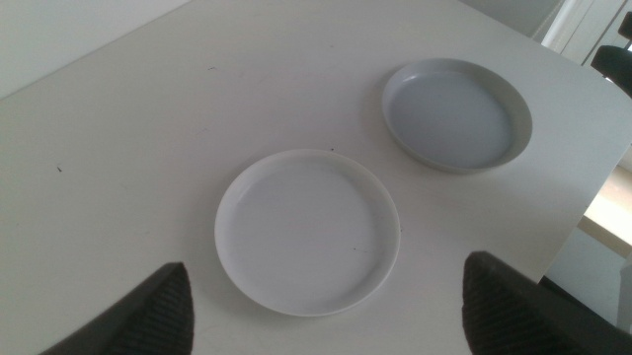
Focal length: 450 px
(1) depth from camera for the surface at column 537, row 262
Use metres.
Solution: 0.478
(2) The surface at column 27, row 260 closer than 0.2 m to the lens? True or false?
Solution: False
